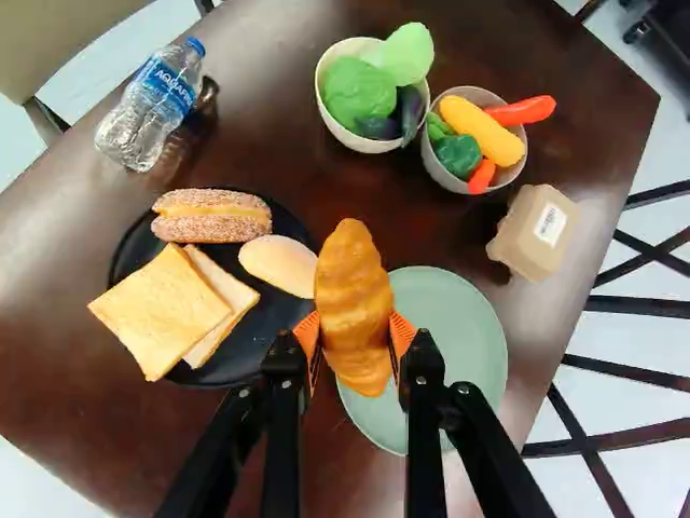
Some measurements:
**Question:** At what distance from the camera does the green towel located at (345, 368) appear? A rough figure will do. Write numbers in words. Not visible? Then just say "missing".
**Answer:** missing

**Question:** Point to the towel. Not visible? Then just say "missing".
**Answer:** missing

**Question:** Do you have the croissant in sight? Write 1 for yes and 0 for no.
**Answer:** 1

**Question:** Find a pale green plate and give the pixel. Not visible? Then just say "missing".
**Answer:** (466, 338)

